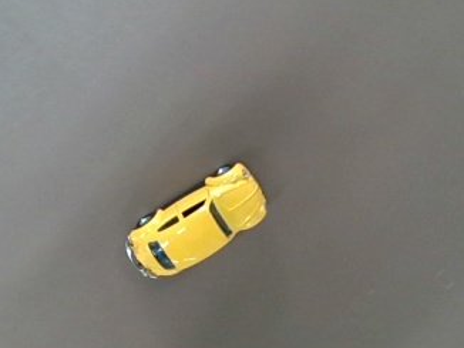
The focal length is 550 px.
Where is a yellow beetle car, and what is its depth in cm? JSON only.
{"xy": [175, 237], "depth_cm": 39.8}
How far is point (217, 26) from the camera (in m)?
0.40
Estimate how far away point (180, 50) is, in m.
0.40
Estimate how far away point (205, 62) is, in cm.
40.8
